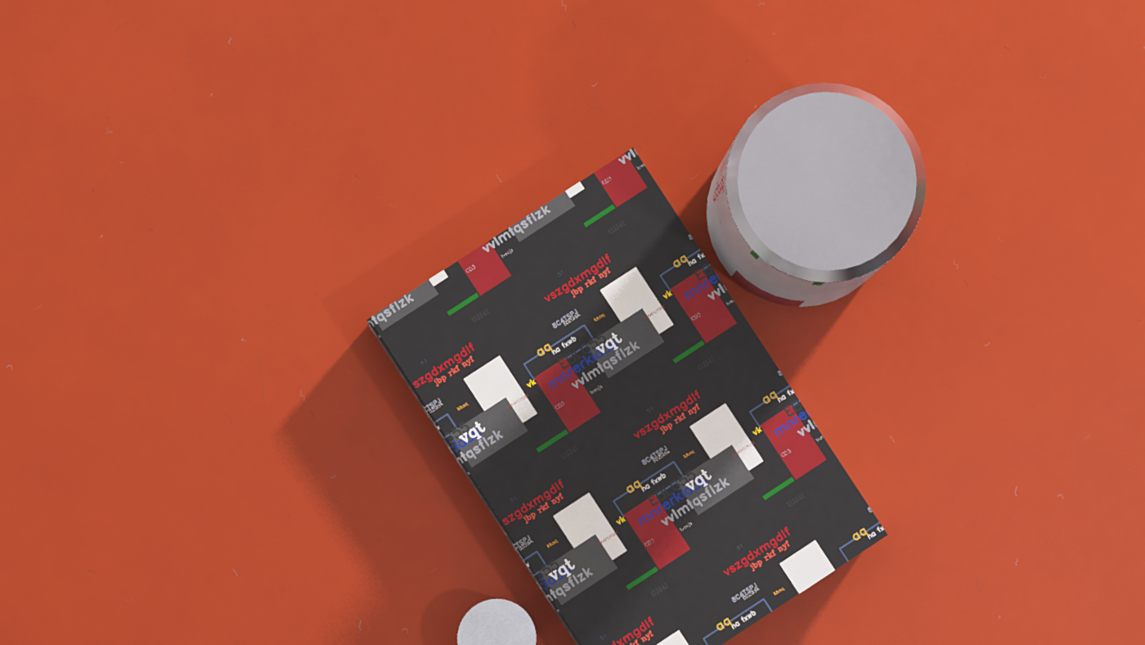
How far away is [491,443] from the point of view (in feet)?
4.769

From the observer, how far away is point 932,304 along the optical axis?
1489 millimetres

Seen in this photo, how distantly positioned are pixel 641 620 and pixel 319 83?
248mm

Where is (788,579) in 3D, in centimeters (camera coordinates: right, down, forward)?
(8.3, 9.9, 145.3)

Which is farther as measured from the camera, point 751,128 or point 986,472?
point 986,472

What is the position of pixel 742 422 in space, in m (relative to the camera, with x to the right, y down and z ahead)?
(0.066, 0.039, 1.458)

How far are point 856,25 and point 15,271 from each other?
34.7cm

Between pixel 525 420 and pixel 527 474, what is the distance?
0.82 inches

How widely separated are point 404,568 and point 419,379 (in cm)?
7.7

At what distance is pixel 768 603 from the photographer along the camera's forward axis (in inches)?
57.17

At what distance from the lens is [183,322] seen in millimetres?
1479

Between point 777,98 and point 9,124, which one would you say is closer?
point 777,98

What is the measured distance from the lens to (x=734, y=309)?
146.1 centimetres

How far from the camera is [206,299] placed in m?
1.480

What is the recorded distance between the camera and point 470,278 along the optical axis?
1.459 meters

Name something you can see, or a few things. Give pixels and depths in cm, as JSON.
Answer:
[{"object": "can", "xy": [815, 194], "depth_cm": 138.0}]

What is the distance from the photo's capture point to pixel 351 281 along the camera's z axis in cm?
148.2
